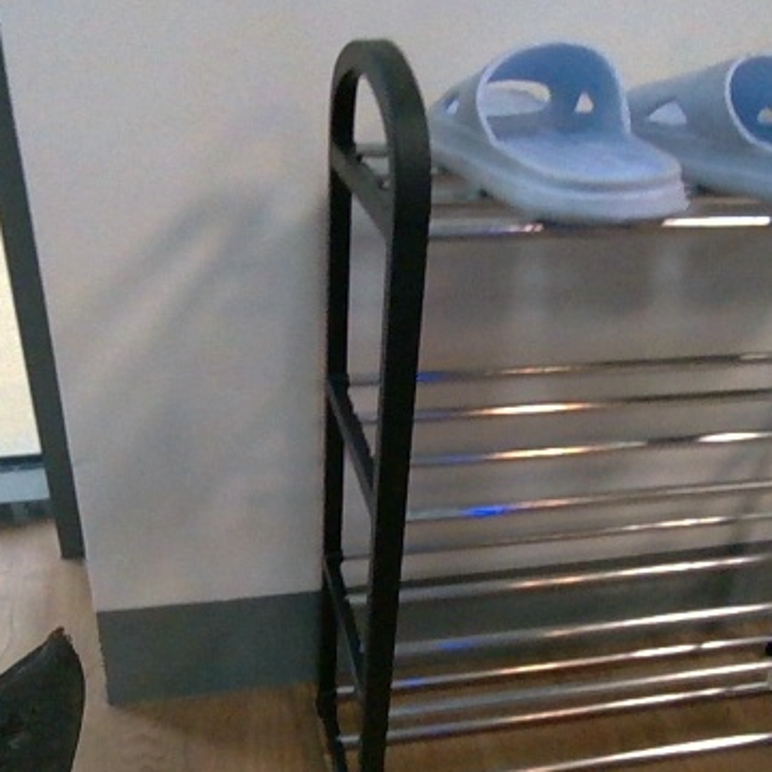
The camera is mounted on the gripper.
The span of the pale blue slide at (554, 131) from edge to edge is 7.8 cm.
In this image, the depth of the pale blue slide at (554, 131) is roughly 43.6 cm.
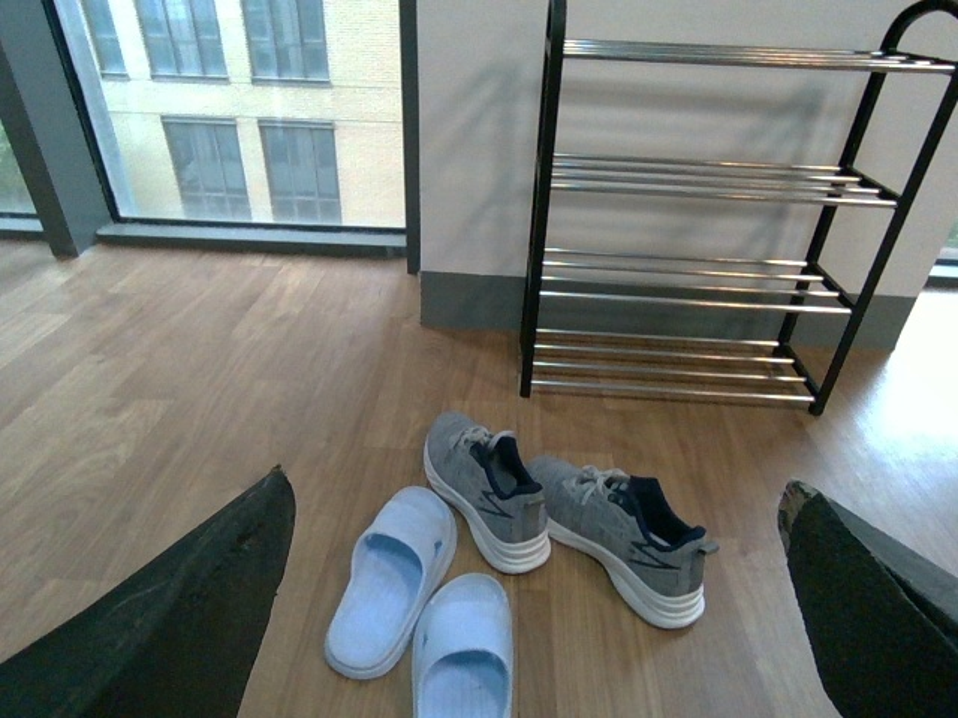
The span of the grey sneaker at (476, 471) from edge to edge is 9.5 cm.
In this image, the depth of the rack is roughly 111.3 cm.
